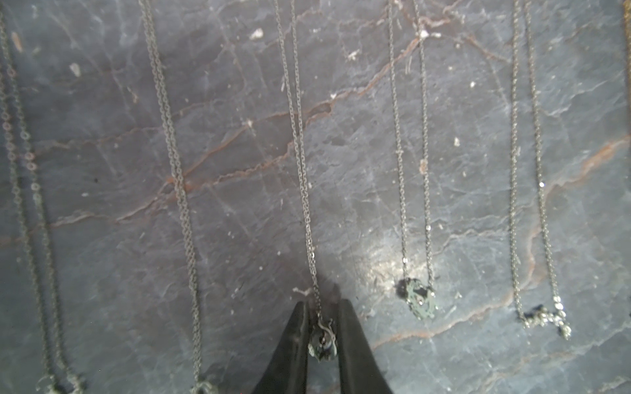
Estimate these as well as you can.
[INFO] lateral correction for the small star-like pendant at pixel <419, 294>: right
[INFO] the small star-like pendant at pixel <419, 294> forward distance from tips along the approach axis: 0.008 meters
